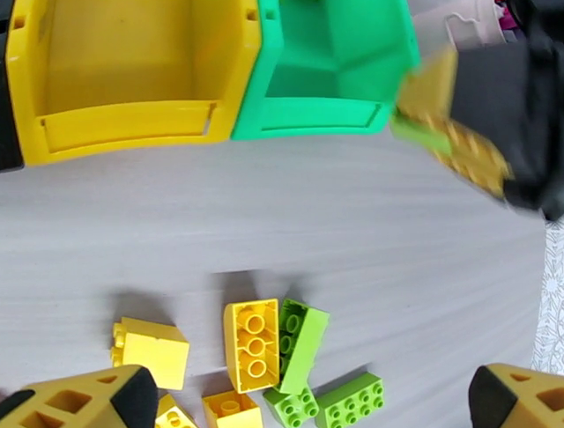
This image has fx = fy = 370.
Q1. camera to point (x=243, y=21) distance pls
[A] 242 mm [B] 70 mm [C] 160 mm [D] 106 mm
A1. C

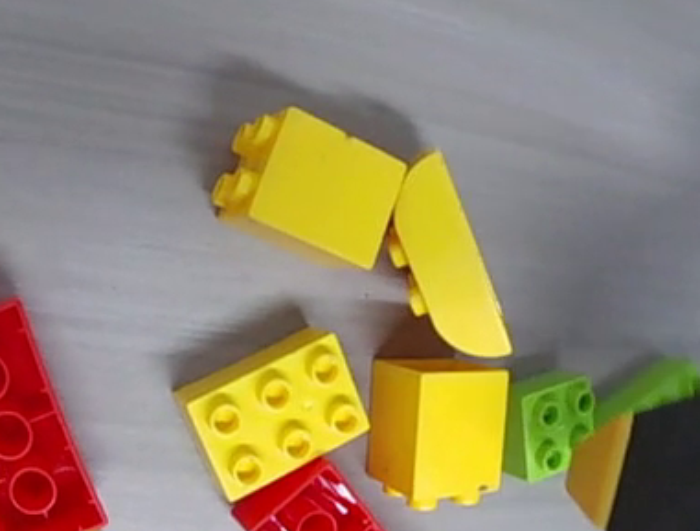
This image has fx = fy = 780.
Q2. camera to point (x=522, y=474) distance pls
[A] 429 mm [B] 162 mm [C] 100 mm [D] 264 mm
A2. D

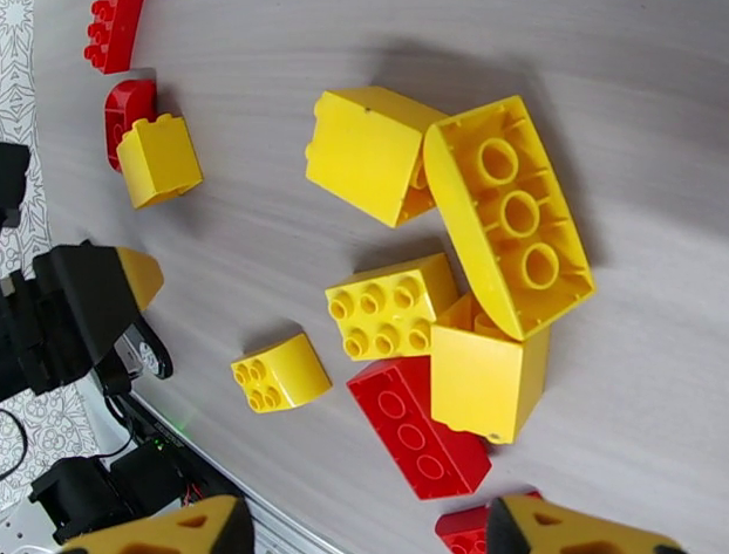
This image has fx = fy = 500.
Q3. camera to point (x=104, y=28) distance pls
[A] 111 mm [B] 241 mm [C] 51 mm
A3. B

